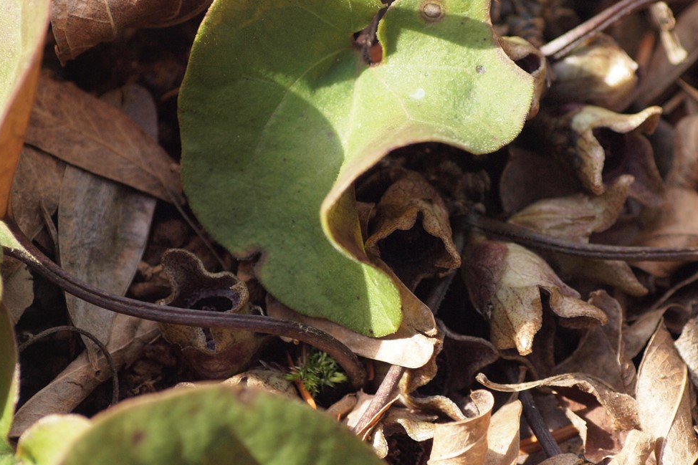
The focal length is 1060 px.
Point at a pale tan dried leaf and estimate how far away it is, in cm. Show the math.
Location: (104, 228)
Edge pixels: (85, 346), (137, 87)
Apparent size = √((137 − 85)² + (346 − 87)²) = 264 px
Real size ≈ 5.0 cm
Depth = focal length × real size ÷ apparent size = 1060 × 5.0 ÷ 264 = 20.1 cm
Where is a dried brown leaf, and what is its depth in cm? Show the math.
Location: (100, 139)
Edge pixels: (36, 100), (181, 188)
Apparent size = √((181 − 36)² + (188 − 100)²) = 170 px
Real size ≈ 3.3 cm
Depth = focal length × real size ÷ apparent size = 1060 × 3.3 ÷ 170 = 20.6 cm
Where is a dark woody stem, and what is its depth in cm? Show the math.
Location: (183, 314)
Edge pixels: (6, 253), (362, 363)
Apparent size = √((362 − 6)² + (363 − 253)²) = 373 px
Real size ≈ 6.3 cm
Depth = focal length × real size ÷ apparent size = 1060 × 6.3 ÷ 373 = 17.9 cm
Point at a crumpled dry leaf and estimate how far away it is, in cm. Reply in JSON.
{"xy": [668, 428], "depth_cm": 18.8}
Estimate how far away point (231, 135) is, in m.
0.187
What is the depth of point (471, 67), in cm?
18.2
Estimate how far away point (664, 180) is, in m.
0.223
